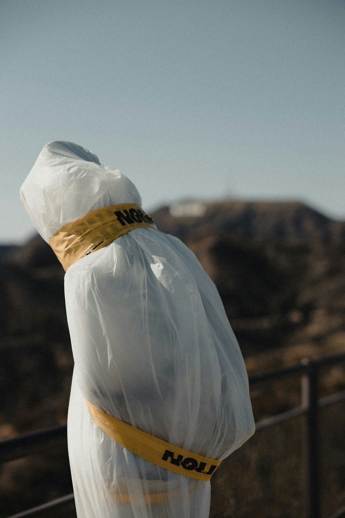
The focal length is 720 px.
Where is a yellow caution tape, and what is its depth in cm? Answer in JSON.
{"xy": [154, 447], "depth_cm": 162.8}
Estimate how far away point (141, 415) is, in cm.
163.2
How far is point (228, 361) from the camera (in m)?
1.732
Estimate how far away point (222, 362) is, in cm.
172.3
